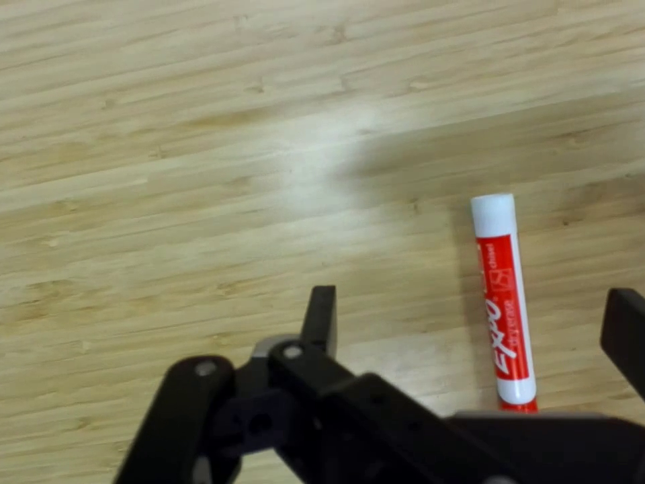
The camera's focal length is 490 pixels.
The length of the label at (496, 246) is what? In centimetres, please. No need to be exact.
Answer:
Around 6 cm.
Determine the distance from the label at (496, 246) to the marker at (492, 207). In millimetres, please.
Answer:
Around 16 mm.
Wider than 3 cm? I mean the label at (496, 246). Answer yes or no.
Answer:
No.
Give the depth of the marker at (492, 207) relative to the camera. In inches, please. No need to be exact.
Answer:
Around 8 in.
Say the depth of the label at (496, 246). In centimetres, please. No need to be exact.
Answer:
Around 20 cm.
